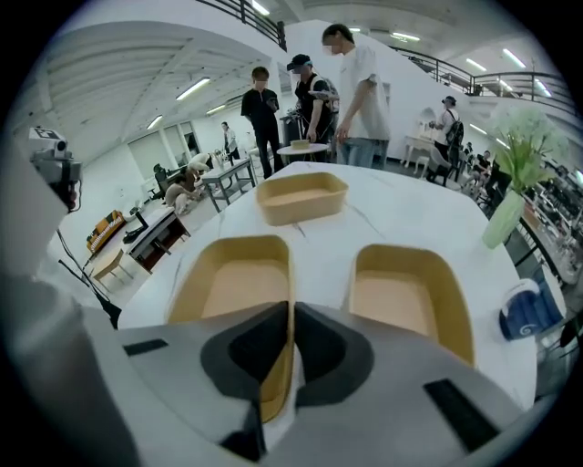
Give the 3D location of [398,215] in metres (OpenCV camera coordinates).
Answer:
(0.207, -0.036, 0.231)

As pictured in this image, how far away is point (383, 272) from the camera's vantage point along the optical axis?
146 millimetres

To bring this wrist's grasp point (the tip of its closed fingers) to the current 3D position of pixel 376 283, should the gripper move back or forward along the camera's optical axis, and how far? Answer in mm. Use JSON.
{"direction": "forward", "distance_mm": 34}

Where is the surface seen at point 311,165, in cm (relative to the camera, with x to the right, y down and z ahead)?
(6.8, -25.4, 47.5)

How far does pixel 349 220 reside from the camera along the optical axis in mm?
234

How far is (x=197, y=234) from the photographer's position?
24.7 cm

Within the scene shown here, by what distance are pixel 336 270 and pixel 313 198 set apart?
0.382 ft

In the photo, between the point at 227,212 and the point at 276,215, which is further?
the point at 227,212

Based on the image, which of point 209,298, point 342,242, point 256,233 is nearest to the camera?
point 209,298

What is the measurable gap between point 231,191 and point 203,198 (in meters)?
1.308

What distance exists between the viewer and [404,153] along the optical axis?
246.8 centimetres

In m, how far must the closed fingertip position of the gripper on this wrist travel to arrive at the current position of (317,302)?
0.052

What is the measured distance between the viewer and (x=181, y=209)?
2.302m

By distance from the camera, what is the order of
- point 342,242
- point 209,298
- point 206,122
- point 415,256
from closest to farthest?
point 415,256
point 209,298
point 342,242
point 206,122

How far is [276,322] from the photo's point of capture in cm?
8.6

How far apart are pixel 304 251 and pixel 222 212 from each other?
8.79 inches

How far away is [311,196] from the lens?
0.298 metres

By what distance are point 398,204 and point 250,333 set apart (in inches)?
13.51

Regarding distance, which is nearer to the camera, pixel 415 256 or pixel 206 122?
pixel 415 256

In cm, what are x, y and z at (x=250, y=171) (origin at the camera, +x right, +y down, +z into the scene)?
(-69.3, -98.2, 200.5)

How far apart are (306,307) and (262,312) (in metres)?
0.032

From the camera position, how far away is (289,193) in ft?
1.009

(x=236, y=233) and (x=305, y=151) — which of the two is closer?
(x=236, y=233)

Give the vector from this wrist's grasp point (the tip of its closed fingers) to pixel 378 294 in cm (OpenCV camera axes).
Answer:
(10.2, 1.4, 2.5)

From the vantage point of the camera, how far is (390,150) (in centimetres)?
257.4

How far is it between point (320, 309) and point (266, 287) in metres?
0.079

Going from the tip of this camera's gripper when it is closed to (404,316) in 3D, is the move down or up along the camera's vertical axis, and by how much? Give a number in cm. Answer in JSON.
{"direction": "down", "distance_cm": 3.5}
